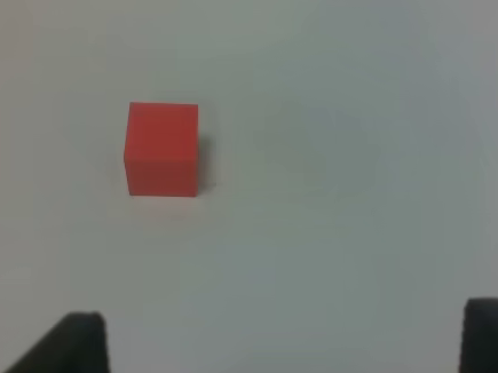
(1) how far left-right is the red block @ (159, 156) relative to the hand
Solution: 4.7 cm left.
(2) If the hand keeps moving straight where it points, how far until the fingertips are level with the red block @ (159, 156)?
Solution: 25.8 cm.
